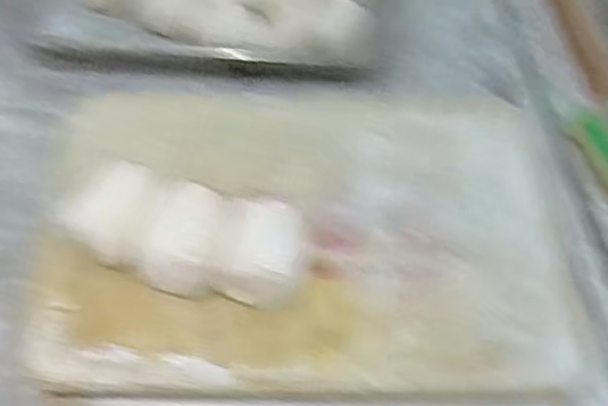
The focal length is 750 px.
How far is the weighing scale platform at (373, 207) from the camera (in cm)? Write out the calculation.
Edge pixels: (25, 305), (577, 305)
True size ~ 35.5 cm
Apparent size = 577 - 25 = 552 px
Distance = focal length * true size / apparent size = 750 * 35.5 / 552 = 48.2 cm
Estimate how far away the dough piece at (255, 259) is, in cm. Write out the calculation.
Edge pixels: (261, 196), (261, 307)
True size ~ 6.5 cm
Apparent size = 307 - 196 = 111 px
Distance = focal length * true size / apparent size = 750 * 6.5 / 111 = 43.9 cm
